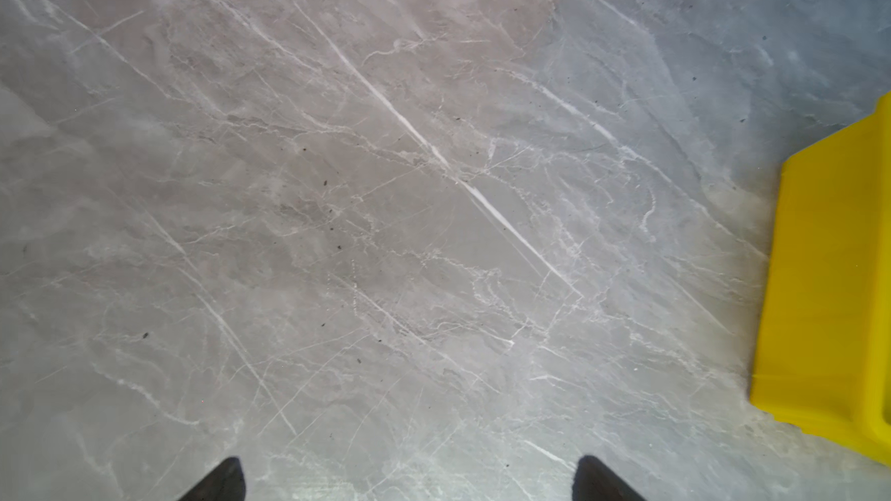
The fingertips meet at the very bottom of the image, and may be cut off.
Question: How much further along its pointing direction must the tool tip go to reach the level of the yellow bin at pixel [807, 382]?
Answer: ~11.6 cm

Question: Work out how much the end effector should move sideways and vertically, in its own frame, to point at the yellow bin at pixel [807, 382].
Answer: Right 27.3 cm; down 7.4 cm

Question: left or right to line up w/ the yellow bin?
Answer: Right

